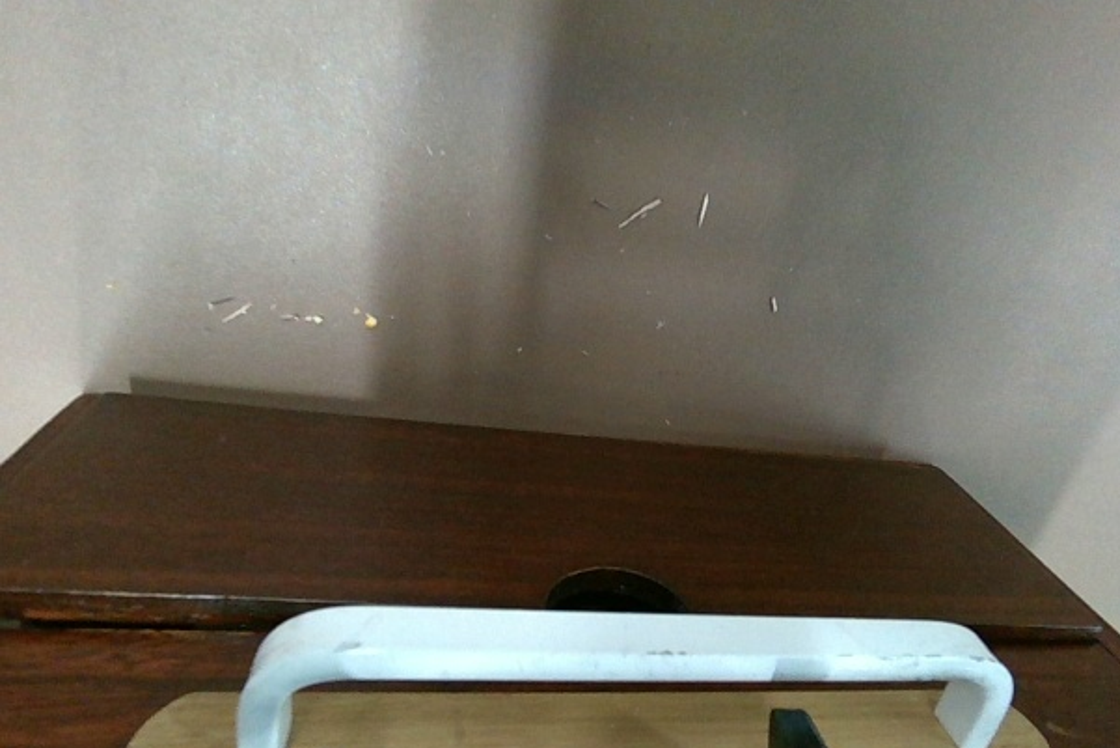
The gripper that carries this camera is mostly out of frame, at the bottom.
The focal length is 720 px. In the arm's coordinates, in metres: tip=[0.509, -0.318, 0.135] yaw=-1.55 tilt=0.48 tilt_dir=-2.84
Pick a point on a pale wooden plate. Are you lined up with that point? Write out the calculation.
Pale wooden plate: pixel (560, 745)
Where the gripper would land: (556, 727)
Error right in the image ≈ 0.000 m
Error up in the image ≈ 0.009 m (measured parallel to the ground, though from here the point appears below the landing spot)
Image right, in the arm's axes = (cos(yaw), sin(yaw)) = (cos(-1.55), sin(-1.55)) = (0.021, -1.000)
Image up, in the arm's axes = (-sin(yaw), cos(yaw)) = (1.000, 0.021)
Move = error right × image right + error up × image up = 0.000 × (0.021, -1.000) + 0.009 × (1.000, 0.021) = (0.009, 0.000) m
New position = tip + move = (0.509, -0.318) + (0.009, 0.000) = (0.518, -0.318) m
Length of the move = √(0.009² + 0.000²) = 0.009 m
Lined up (within 0.02 m)? 0.009 < 0.02, so yes
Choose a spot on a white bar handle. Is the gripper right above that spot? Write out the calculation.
White bar handle: pixel (615, 648)
Where the gripper would land: (556, 727)
Error right in the image ≈ 0.012 m
Error up in the image ≈ 0.034 m
Image right, in the arm's axes = (cos(yaw), sin(yaw)) = (cos(-1.55), sin(-1.55)) = (0.021, -1.000)
Image up, in the arm's axes = (-sin(yaw), cos(yaw)) = (1.000, 0.021)
Move = error right × image right + error up × image up = 0.012 × (0.021, -1.000) + 0.034 × (1.000, 0.021) = (0.034, -0.011) m
New position = tip + move = (0.509, -0.318) + (0.034, -0.011) = (0.543, -0.329) m
Length of the move = √(0.034² + (-0.011)²) = 0.036 m
Lined up (within 0.02 m)? 0.036 ≥ 0.02, so no
